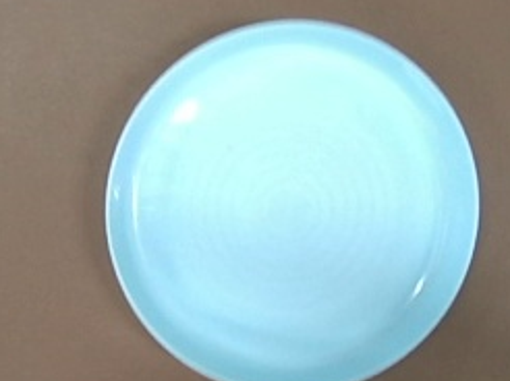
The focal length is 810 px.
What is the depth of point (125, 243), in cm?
40.8
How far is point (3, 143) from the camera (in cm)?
41.2
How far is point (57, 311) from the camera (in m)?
0.425
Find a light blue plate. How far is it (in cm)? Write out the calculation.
Position in the image: (293, 191)
Edge pixels: (106, 208), (477, 208)
Span in the image = 477 − 106 = 371 px
True span ≈ 18.7 cm
Depth = focal length × true span / span in the image = 810 × 18.7 / 371 = 40.8 cm
